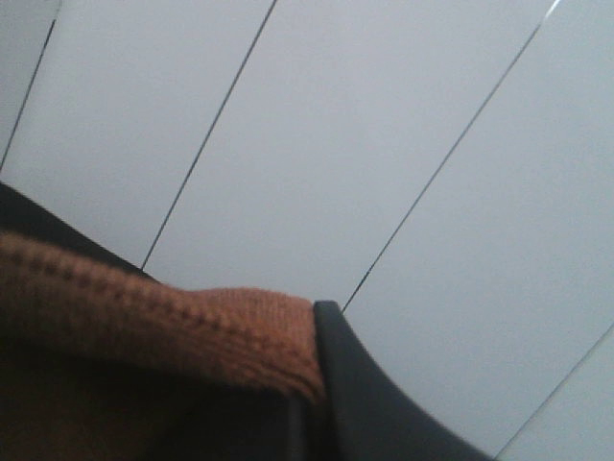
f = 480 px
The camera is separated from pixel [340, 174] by 72 centimetres.
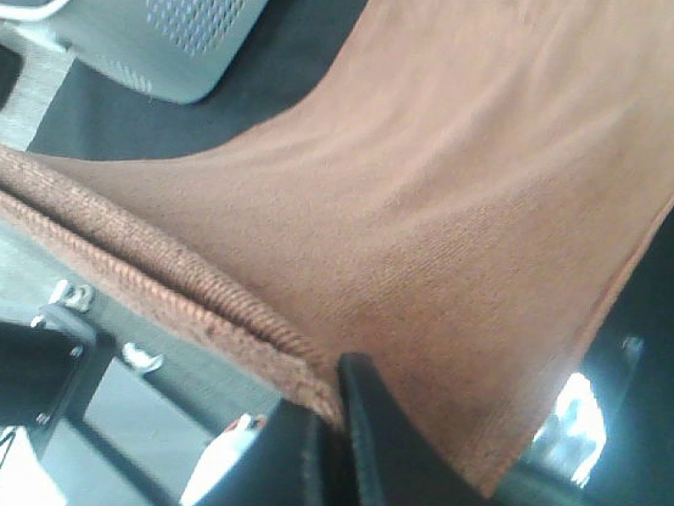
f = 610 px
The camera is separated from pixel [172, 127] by 66 centimetres.
